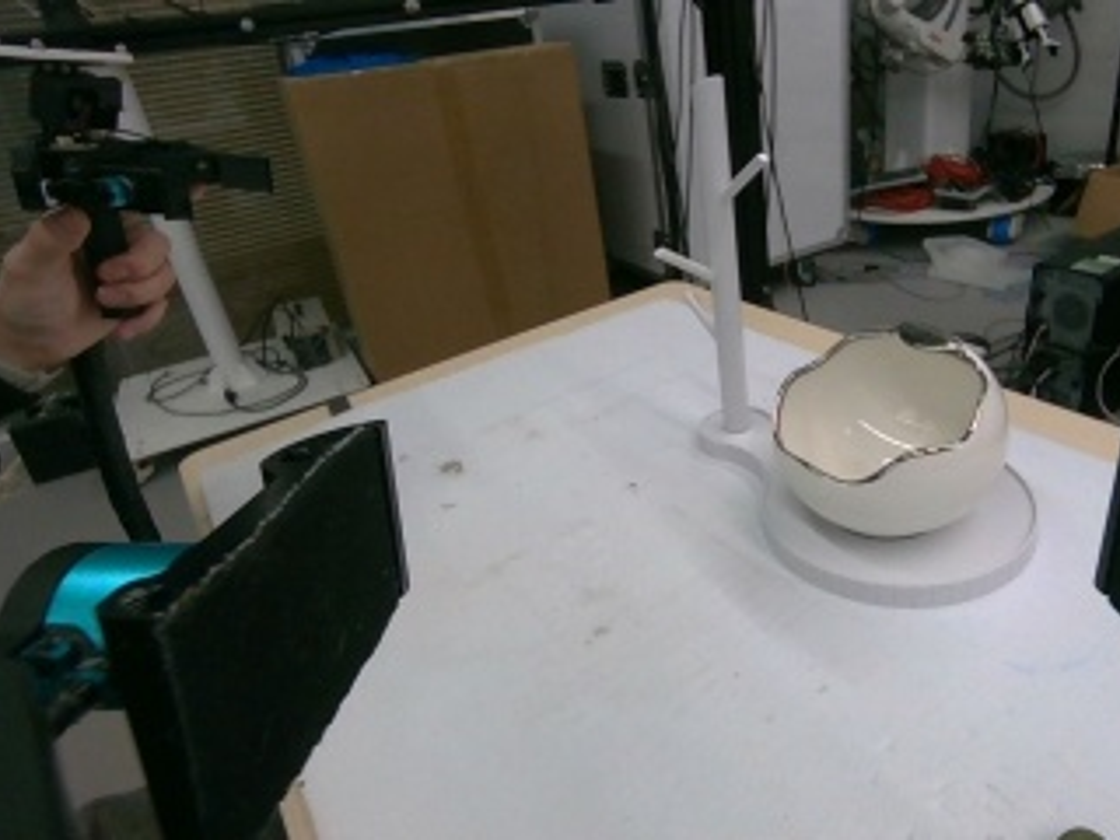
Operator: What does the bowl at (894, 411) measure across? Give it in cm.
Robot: Approx. 12.6 cm
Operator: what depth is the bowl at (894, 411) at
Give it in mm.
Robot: Approx. 475 mm
